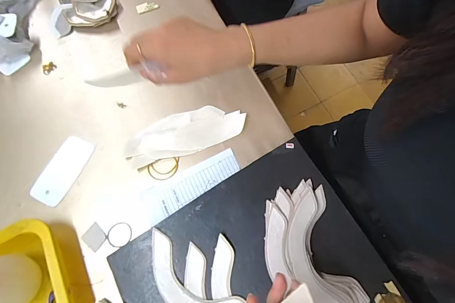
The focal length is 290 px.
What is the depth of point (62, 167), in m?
0.441
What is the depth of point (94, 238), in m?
0.399
